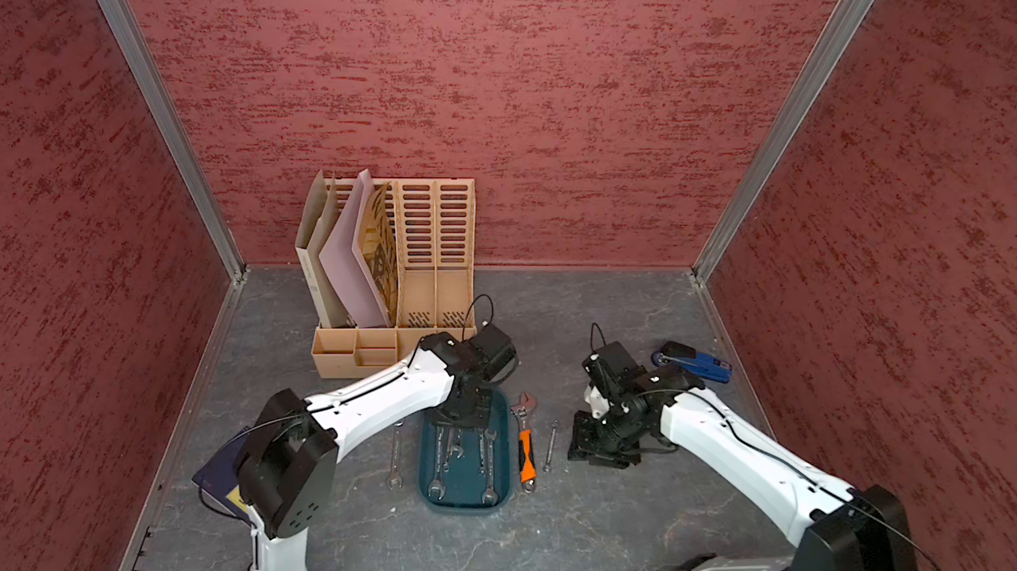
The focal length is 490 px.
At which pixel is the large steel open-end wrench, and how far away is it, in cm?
(395, 474), 89.9 cm
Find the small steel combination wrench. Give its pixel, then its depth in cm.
(546, 468), 90.6 cm
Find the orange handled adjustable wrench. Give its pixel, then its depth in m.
(529, 470), 0.897 m
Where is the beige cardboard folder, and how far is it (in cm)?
(323, 211), 89.8 cm
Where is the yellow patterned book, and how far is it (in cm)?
(382, 217), 104.3 cm
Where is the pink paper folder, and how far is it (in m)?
(354, 303), 0.971 m
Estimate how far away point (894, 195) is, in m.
0.74
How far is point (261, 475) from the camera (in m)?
0.50
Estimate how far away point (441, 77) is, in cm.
88.8
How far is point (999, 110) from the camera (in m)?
0.60
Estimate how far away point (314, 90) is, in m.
0.91
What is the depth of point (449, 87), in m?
0.90
